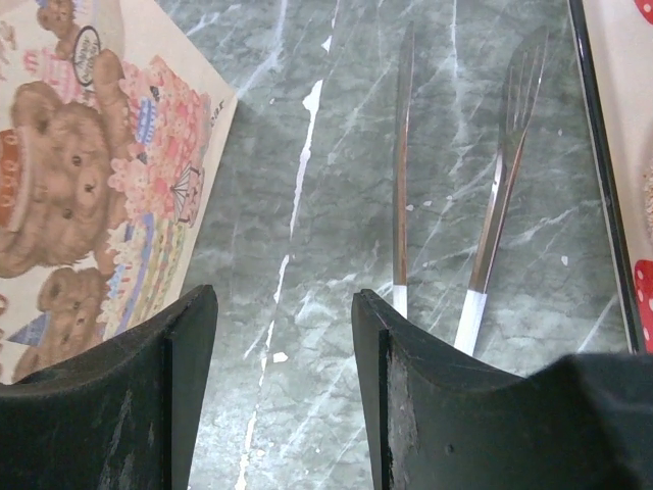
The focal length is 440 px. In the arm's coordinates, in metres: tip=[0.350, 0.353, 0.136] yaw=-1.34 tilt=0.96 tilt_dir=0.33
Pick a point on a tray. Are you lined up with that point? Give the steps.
Tray: pixel (648, 41)
Going straight down, the gripper lands at: (323, 290)
Offset right in the picture ~ 0.189 m
Offset up in the picture ~ 0.143 m
Picture right, in the arm's axes = (cos(yaw), sin(yaw)) = (cos(-1.34), sin(-1.34)) = (0.229, -0.973)
Picture up, in the arm's axes = (-sin(yaw), cos(yaw)) = (0.973, 0.229)
Move = offset right * picture right + offset up * picture up = 0.189 * (0.229, -0.973) + 0.143 * (0.973, 0.229) = (0.182, -0.151) m
Target = tip + move = (0.350, 0.353) + (0.182, -0.151) = (0.532, 0.202) m
Length of the move = sqrt(0.182**2 + (-0.151)**2) = 0.236 m
Lined up (within 0.02 m)? 0.236 >= 0.02, so no
